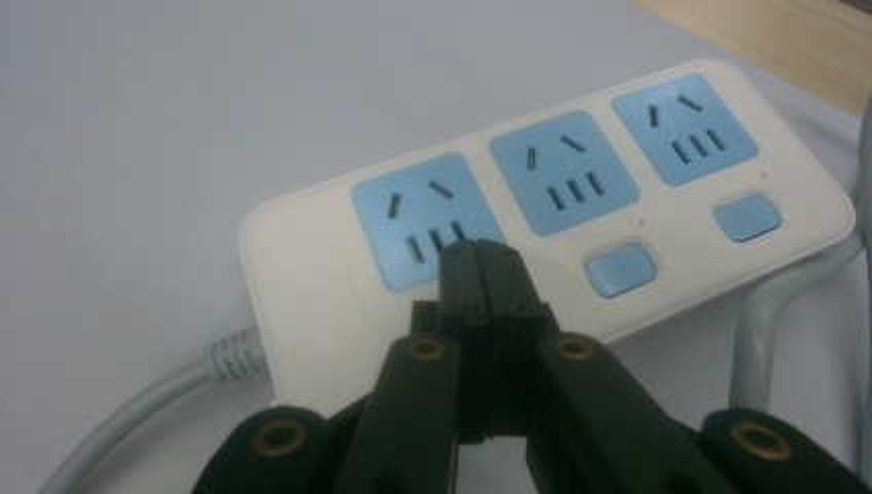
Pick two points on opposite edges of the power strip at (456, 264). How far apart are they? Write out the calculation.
Actual size ≈ 16.3 cm
Endpoints: (262, 328), (805, 150)
Size in pixels = √((805 - 262)² + (328 - 150)²) = 571 px
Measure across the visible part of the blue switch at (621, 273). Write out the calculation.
Actual size ≈ 1.1 cm
Endpoints: (611, 249), (628, 289)
Size in pixels = √((628 - 611)² + (289 - 249)²) = 43 px
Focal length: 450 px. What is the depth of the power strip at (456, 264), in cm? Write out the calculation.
Depth = focal length × actual size / size in pixels = 450 × 16.3 / 571 = 12.8 cm
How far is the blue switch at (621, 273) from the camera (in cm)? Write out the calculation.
Depth = focal length × actual size / size in pixels = 450 × 1.1 / 43 = 11.5 cm
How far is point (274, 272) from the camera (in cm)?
11.6
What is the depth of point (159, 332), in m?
0.140
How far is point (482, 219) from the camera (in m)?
0.122
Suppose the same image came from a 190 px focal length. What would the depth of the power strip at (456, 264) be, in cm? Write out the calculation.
Depth = focal length × actual size / size in pixels = 190 × 16.3 / 571 = 5.4 cm
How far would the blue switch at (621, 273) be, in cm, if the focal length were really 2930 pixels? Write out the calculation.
Depth = focal length × actual size / size in pixels = 2930 × 1.1 / 43 = 75.0 cm
